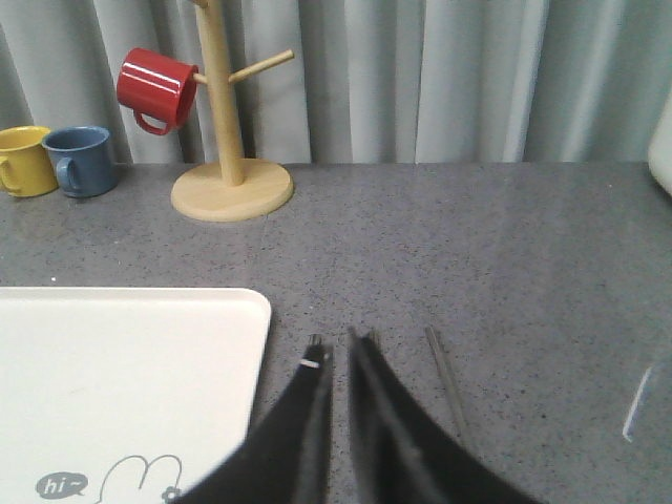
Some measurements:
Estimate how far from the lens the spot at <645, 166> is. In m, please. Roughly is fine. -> ~0.68 m
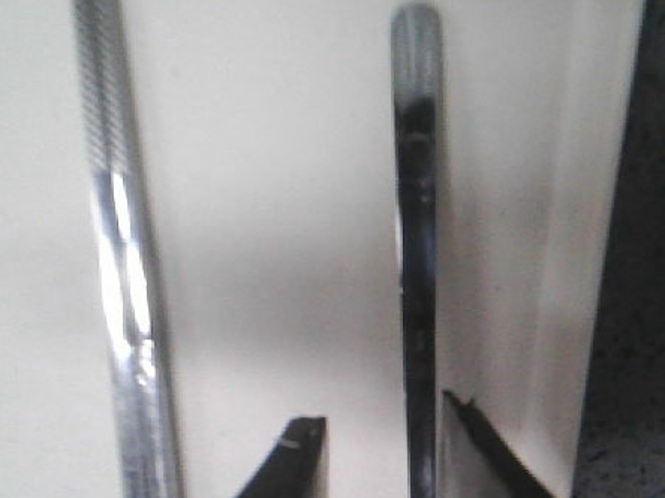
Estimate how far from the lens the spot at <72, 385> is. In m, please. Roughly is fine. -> ~0.16 m
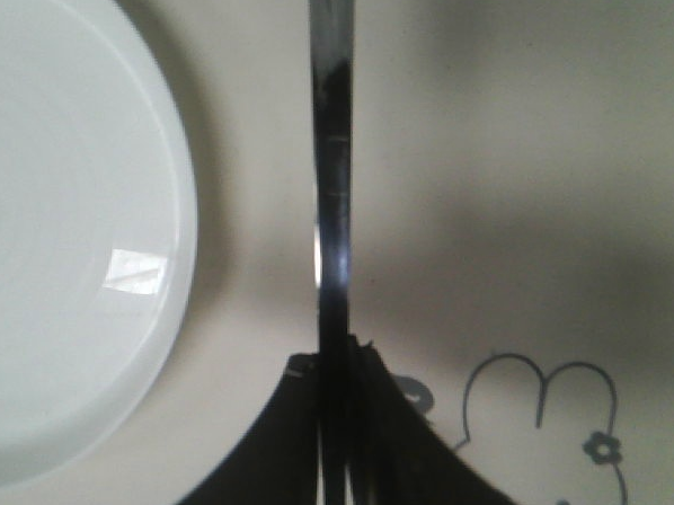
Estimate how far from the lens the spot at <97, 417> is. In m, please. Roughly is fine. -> ~0.19 m
